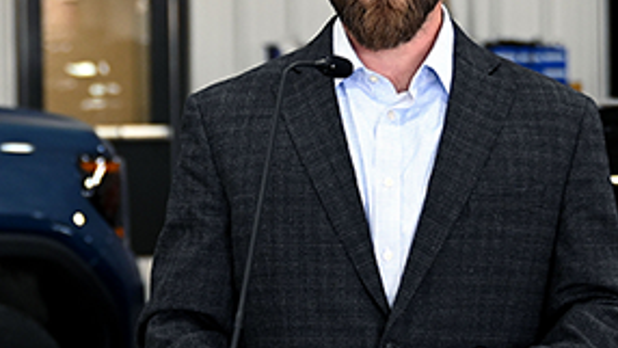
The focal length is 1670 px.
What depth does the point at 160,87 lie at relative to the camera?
12.5 metres

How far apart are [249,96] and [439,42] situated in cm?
23

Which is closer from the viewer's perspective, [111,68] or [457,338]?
[457,338]

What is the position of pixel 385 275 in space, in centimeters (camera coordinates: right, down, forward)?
(9, 11, 186)

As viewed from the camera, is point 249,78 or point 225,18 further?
point 225,18

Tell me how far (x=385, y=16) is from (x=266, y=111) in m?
0.18

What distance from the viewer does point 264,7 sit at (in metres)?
12.6

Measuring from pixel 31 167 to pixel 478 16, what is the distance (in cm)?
855

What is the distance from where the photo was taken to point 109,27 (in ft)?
41.1

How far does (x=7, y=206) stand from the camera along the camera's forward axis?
4.66m

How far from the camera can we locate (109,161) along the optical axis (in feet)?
16.6

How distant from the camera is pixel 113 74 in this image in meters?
12.5

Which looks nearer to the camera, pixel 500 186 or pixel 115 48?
pixel 500 186

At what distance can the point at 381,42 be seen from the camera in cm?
185

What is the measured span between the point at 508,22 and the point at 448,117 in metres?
11.3

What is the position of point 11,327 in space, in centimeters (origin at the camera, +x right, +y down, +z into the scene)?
(-85, 44, 470)

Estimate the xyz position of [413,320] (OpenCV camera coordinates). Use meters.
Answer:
(0.11, 0.16, 1.83)

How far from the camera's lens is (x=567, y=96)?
6.42 ft

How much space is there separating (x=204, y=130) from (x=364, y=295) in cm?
27

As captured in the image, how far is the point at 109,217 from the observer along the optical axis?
5.01 metres

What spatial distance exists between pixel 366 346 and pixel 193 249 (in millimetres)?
228
